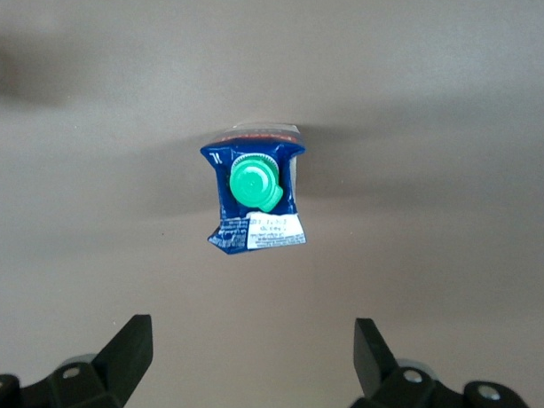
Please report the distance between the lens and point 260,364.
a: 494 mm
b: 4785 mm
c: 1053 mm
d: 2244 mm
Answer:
a
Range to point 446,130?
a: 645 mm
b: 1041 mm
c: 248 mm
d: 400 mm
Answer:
d
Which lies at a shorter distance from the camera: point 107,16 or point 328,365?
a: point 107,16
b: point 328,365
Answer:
a
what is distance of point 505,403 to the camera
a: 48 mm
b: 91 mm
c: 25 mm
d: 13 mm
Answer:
b
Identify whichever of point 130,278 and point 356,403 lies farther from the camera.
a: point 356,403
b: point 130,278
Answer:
b
